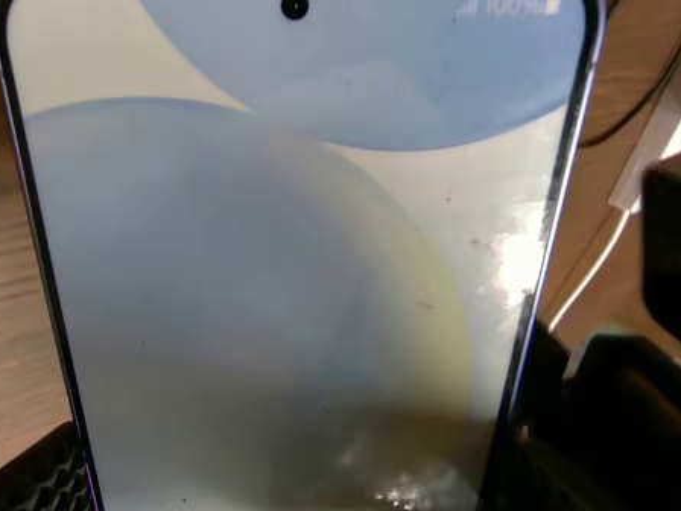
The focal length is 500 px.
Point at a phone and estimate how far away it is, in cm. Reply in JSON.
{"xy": [297, 154], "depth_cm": 6.5}
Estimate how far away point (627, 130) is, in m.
0.426
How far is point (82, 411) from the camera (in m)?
0.081
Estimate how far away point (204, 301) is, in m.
0.073
